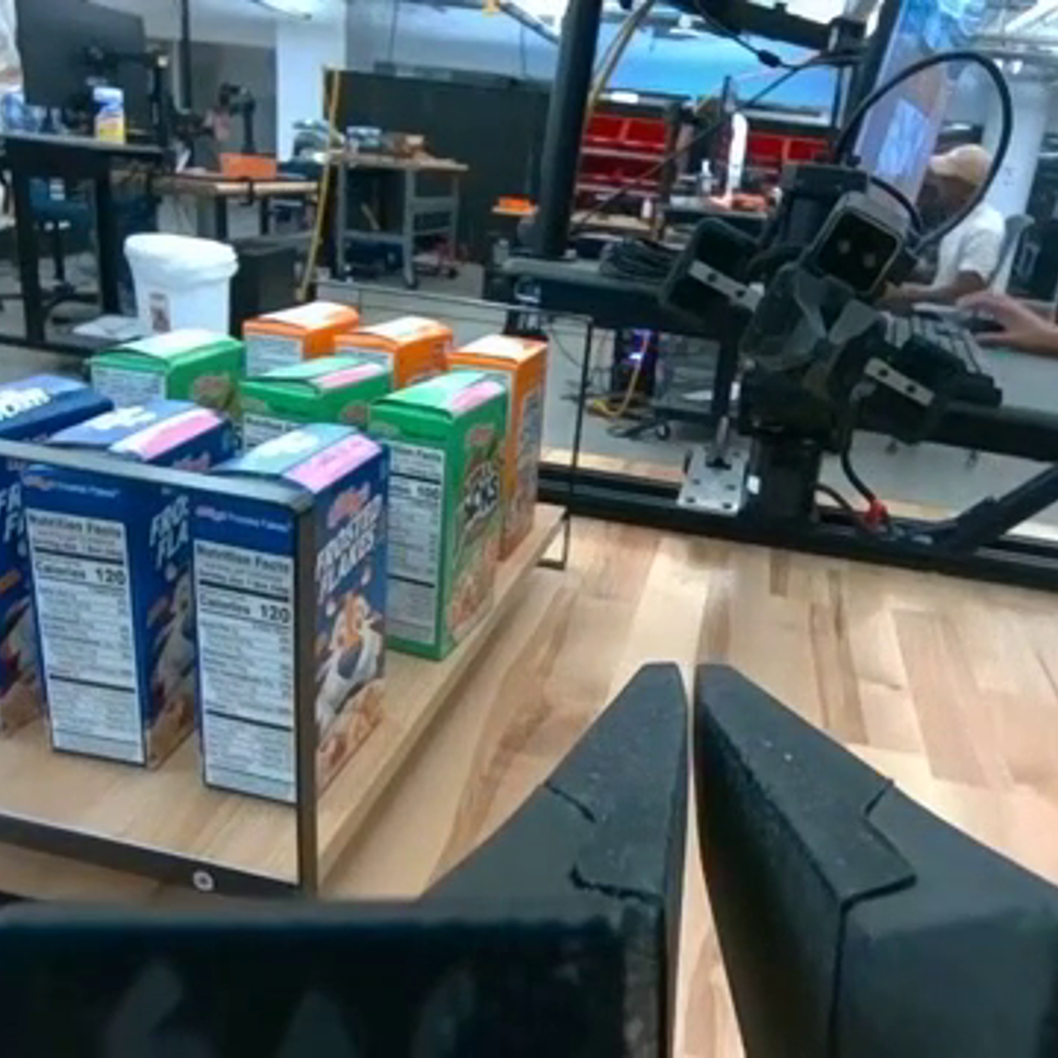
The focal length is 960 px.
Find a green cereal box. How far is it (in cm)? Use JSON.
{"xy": [321, 392], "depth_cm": 43.1}
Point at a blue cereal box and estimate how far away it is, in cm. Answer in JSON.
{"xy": [289, 559], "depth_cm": 30.4}
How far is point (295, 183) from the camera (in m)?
4.886
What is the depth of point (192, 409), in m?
0.370
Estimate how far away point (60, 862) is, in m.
0.355
